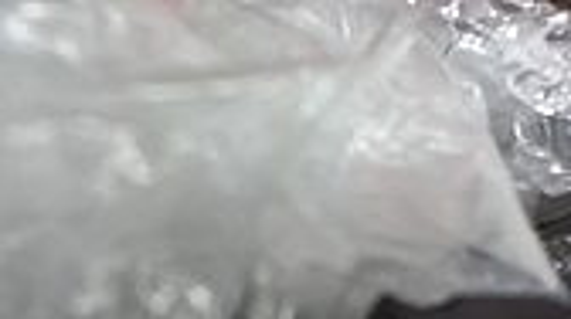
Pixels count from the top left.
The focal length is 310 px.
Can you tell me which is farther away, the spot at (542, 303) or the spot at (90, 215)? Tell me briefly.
The farther one is the spot at (90, 215).
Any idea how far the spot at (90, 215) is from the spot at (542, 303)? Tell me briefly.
About 7.0 in, straight-line.
